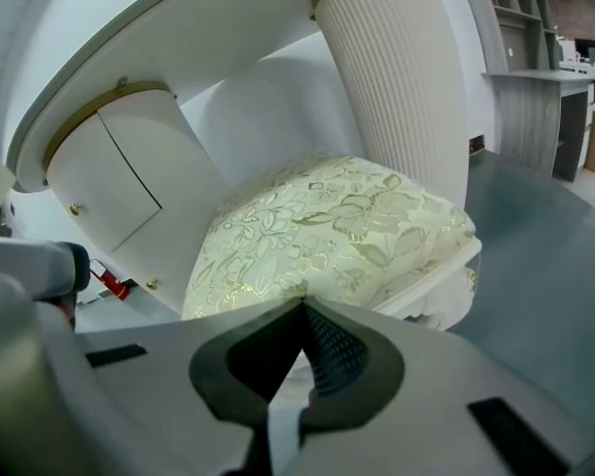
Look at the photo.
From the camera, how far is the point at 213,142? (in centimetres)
50.7 centimetres.
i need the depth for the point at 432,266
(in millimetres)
109 millimetres.
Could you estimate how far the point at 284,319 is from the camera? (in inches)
3.4 inches.
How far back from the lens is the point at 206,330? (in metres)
0.064 metres.
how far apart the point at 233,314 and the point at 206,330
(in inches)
0.7 inches.
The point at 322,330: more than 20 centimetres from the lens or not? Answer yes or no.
No.
